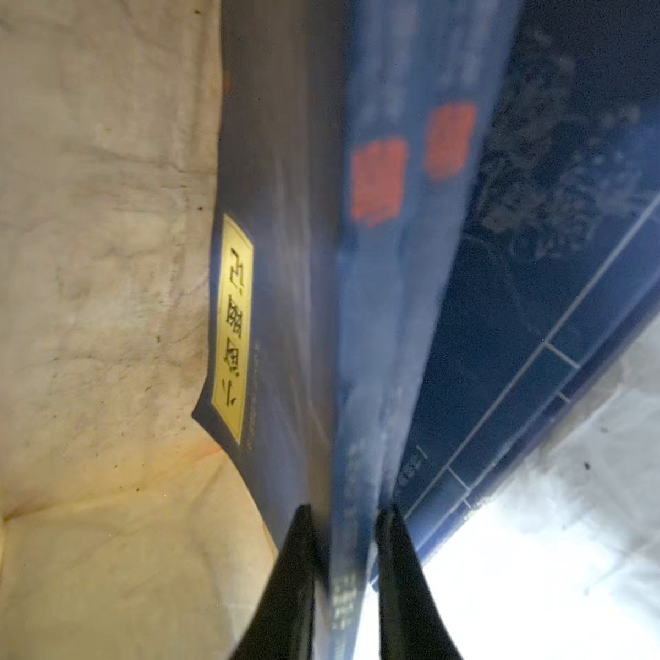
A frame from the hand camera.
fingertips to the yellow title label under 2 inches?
No
